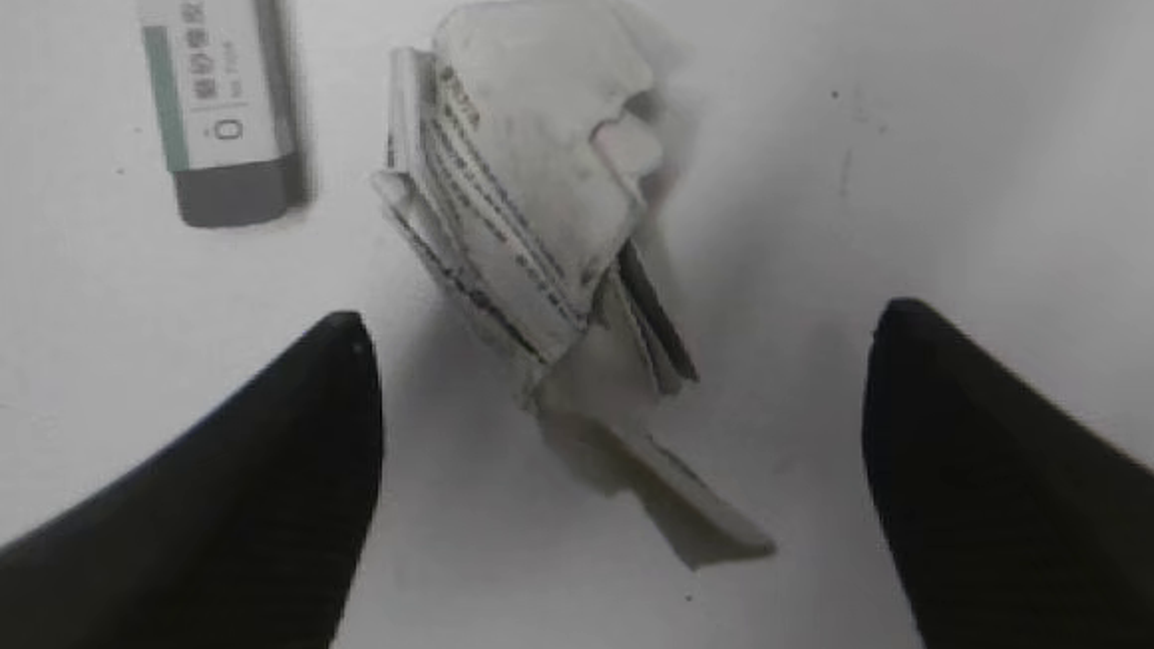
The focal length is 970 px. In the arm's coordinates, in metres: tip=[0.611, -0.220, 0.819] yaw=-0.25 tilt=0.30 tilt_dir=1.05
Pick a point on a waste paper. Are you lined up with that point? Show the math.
Waste paper: pixel (548, 239)
Going straight down, the gripper lands at: (611, 322)
Error right in the image ≈ -0.010 m
Error up in the image ≈ 0.014 m
Image right, in the arm's axes = (cos(yaw), sin(yaw)) = (cos(-0.25), sin(-0.25)) = (0.969, -0.247)
Image up, in the arm's axes = (-sin(yaw), cos(yaw)) = (0.247, 0.969)
Move = error right · image right + error up · image up = -0.010 · (0.969, -0.247) + 0.014 · (0.247, 0.969) = (-0.006, 0.016) m
Target = tip + move = (0.611, -0.220) + (-0.006, 0.016) = (0.605, -0.204) m
Distance to move = √((-0.006)² + 0.016²) = 0.017 m
Lined up (within 0.02 m)? 0.017 < 0.02, so yes
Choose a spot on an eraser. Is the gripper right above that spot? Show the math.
Eraser: pixel (199, 110)
Going straight down, the gripper lands at: (611, 322)
Error right in the image ≈ -0.057 m
Error up in the image ≈ 0.034 m
Image right, in the arm's axes = (cos(yaw), sin(yaw)) = (cos(-0.25), sin(-0.25)) = (0.969, -0.247)
Image up, in the arm's axes = (-sin(yaw), cos(yaw)) = (0.247, 0.969)
Move = error right · image right + error up · image up = -0.057 · (0.969, -0.247) + 0.034 · (0.247, 0.969) = (-0.047, 0.047) m
Target = tip + move = (0.611, -0.220) + (-0.047, 0.047) = (0.564, -0.173) m
Distance to move = √((-0.047)² + 0.047²) = 0.066 m
Lined up (within 0.02 m)? 0.066 ≥ 0.02, so no
